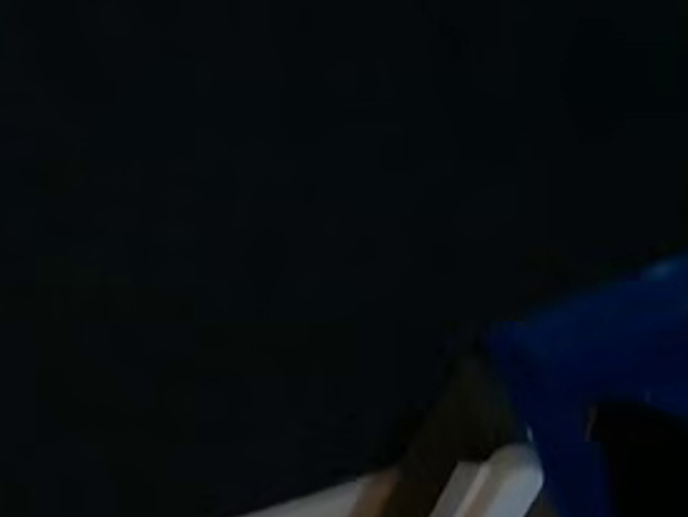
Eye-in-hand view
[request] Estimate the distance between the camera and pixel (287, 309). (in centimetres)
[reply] In this image, the depth of pixel (287, 309) is roughly 61.8 centimetres.
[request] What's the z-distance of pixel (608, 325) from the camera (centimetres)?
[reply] In this image, the depth of pixel (608, 325) is roughly 64.9 centimetres.
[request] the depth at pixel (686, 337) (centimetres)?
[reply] Pixel (686, 337) has a depth from the camera of 66.3 centimetres.
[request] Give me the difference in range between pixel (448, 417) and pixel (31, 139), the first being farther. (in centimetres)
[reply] The depth of pixel (448, 417) exceeds that of pixel (31, 139) by 11.0 centimetres.
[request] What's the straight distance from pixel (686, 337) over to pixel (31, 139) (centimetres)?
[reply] Between pixel (686, 337) and pixel (31, 139), the distance is 41.4 centimetres.
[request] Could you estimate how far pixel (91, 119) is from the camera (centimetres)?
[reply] The image puts pixel (91, 119) at a depth of 54.3 centimetres.
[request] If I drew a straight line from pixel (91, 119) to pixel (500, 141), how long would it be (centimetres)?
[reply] Between pixel (91, 119) and pixel (500, 141), the distance is 22.6 centimetres.
